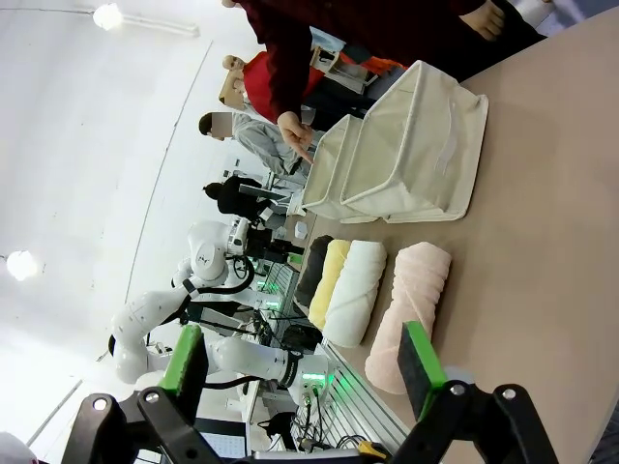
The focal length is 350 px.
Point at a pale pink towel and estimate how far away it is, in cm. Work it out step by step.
Location: (422, 265)
Opposite edges: (386, 311), (433, 324)
Apparent size = sqrt((433 - 386)^2 + (324 - 311)^2) = 49 px
Actual size ≈ 7.1 cm
Distance from the camera = focal length * actual size / apparent size = 350 * 7.1 / 49 = 50.7 cm
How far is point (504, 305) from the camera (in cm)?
36.8
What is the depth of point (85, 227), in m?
4.358
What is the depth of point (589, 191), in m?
0.282
